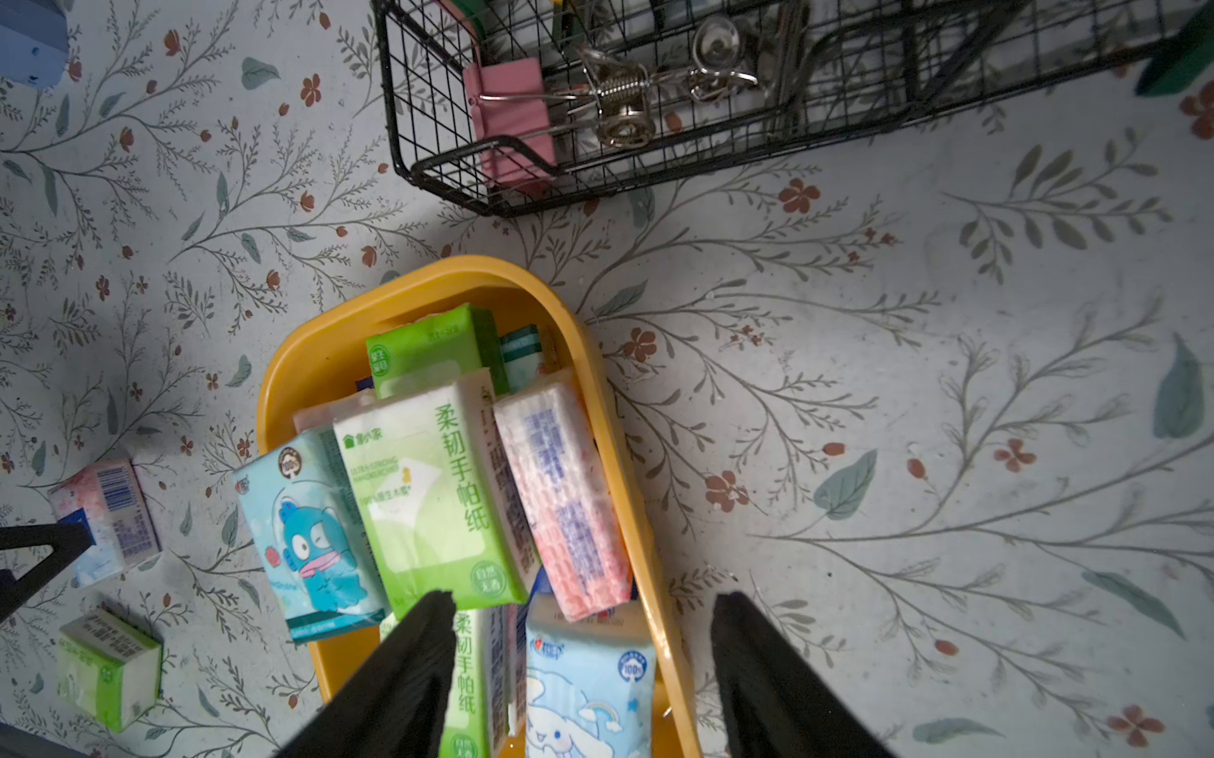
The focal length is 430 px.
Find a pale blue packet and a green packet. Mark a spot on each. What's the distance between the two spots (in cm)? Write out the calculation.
Pale blue packet: pixel (293, 487), depth ≈ 16.4 cm
Green packet: pixel (423, 456), depth ≈ 14.7 cm
Gap across the image ≈ 5.9 cm
Depth gap = 16.4 − 14.7 = 1.7 cm
Total distance = √(gap across the image² + depth gap²) = √(5.9² + 1.7²) = 6.1 cm
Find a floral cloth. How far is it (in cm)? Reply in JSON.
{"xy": [904, 333], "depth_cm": 18.0}
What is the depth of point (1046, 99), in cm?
16.2
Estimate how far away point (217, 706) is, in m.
0.328
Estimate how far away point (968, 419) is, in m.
0.175
